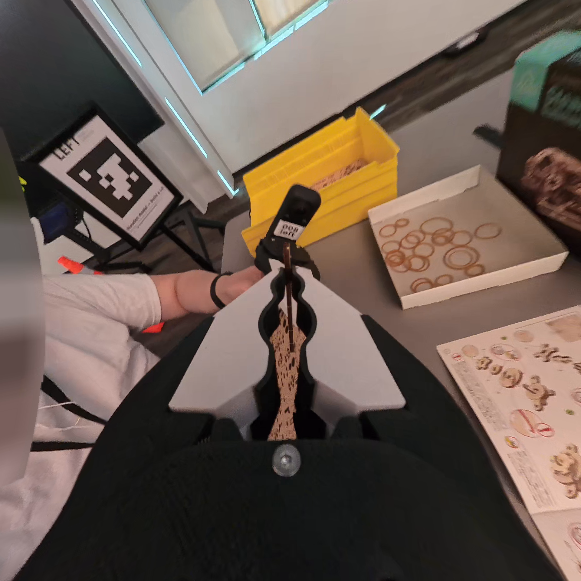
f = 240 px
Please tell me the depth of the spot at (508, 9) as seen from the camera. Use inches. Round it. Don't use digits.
Seventy-eight inches.
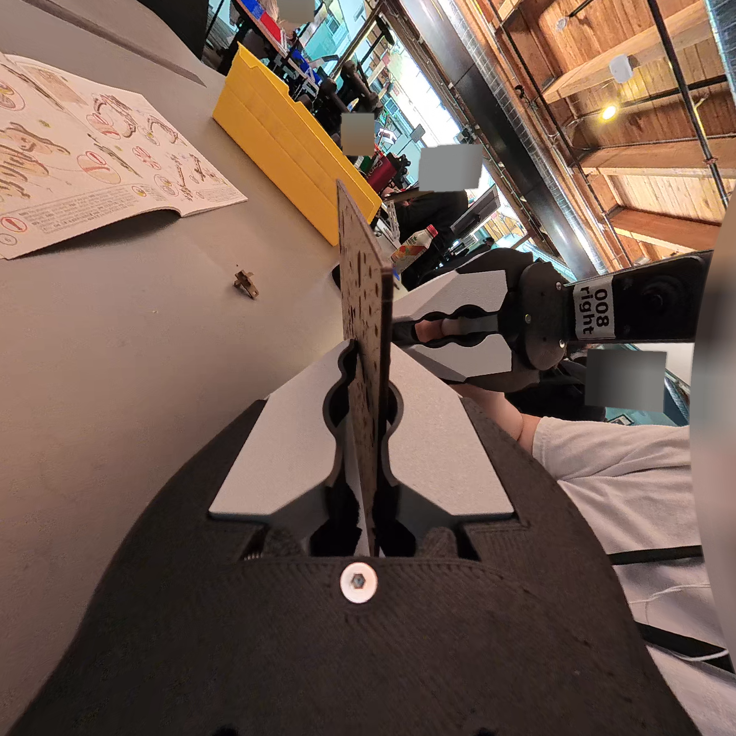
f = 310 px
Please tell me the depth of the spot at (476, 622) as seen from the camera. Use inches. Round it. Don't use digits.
Two inches.
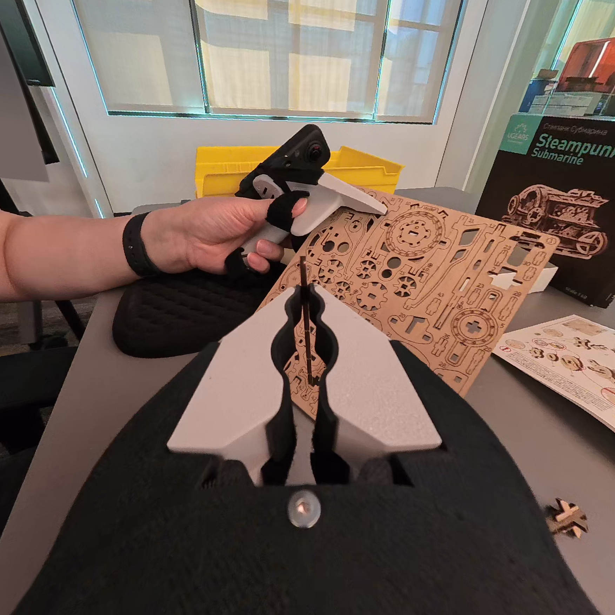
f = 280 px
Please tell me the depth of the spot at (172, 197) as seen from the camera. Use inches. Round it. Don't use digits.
Ninety-eight inches.
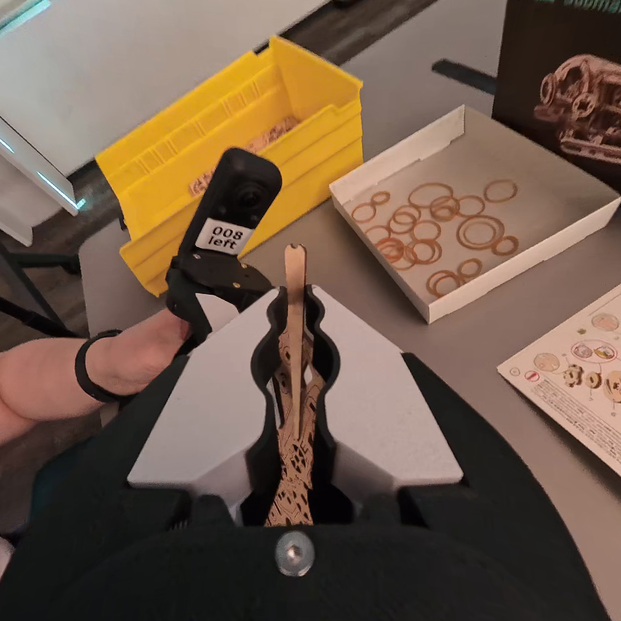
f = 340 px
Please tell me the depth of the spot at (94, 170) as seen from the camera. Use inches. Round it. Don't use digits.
Ninety-one inches.
